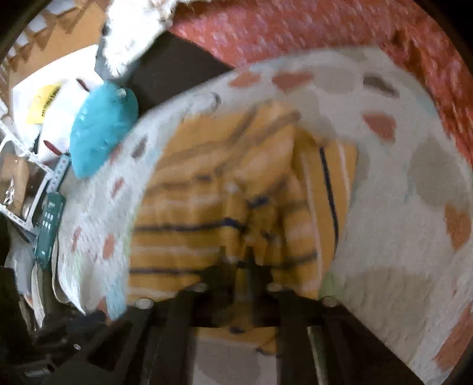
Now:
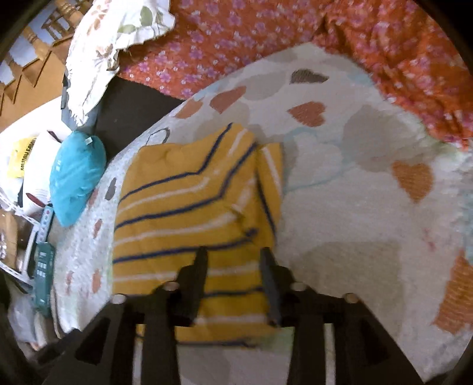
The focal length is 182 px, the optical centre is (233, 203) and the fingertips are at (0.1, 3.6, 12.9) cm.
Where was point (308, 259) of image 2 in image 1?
[362, 279]
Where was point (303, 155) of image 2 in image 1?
[374, 167]
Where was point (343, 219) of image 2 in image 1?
[399, 246]
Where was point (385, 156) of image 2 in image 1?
[441, 196]
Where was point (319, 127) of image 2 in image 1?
[390, 142]
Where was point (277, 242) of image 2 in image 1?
[337, 254]
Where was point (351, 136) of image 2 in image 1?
[418, 164]
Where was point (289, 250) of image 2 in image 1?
[348, 265]
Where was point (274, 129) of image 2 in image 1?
[346, 128]
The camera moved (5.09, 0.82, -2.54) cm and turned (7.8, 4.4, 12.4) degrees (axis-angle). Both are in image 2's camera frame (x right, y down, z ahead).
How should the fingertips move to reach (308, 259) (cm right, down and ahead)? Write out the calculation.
Match in image 1: (362, 279)
Lens distortion: too large to triangulate
Depth ~ 14.4 cm
Right of the camera ~ 6.5 cm
Down from the camera ~ 4.9 cm
From the fingertips = (right, down, depth) - fingertips = (6.5, 4.9, 14.4) - (0.1, 3.6, 12.9) = (6.4, 1.3, 1.5) cm
Between the fingers? no
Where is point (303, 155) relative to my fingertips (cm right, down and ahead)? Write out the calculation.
Match in image 1: (374, 167)
Lens distortion: too large to triangulate
Depth ~ 19.4 cm
Right of the camera ~ 8.1 cm
Down from the camera ~ -5.6 cm
From the fingertips = (right, down, depth) - fingertips = (8.1, -5.6, 19.4) - (0.1, 3.6, 12.9) = (8.0, -9.2, 6.5) cm
Between the fingers? no
